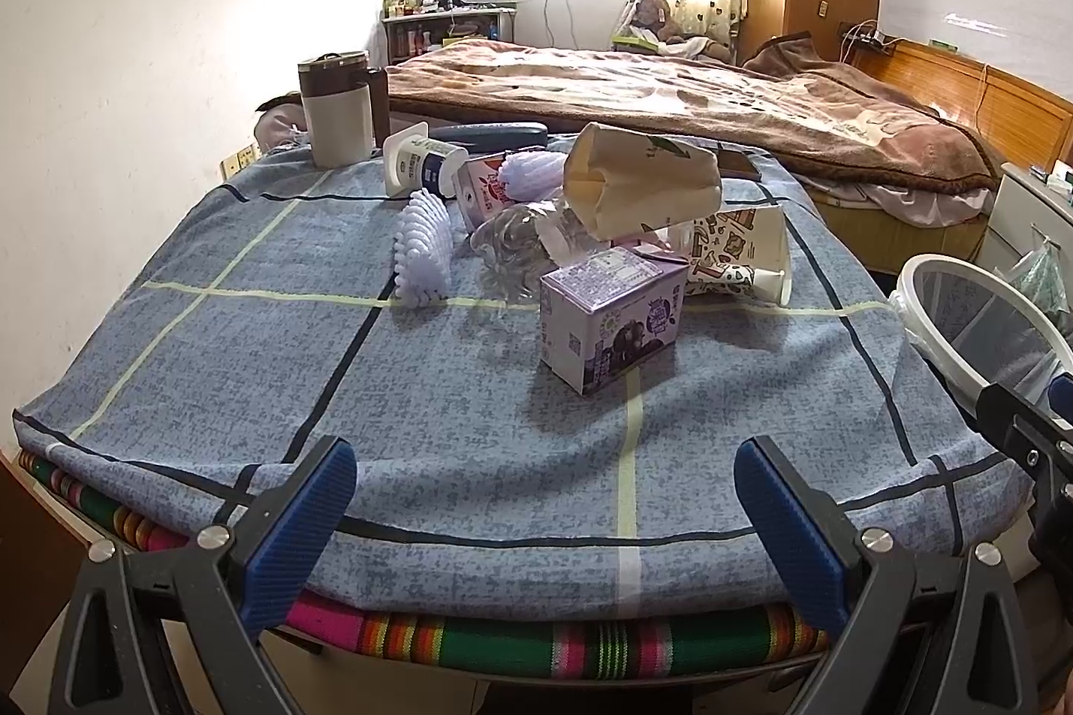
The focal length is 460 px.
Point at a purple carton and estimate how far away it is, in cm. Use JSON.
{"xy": [610, 309], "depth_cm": 19.8}
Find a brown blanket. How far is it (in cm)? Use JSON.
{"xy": [827, 120], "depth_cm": 116.2}
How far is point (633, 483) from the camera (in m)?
0.17
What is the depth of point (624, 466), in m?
0.18
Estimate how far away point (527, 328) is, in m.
0.26
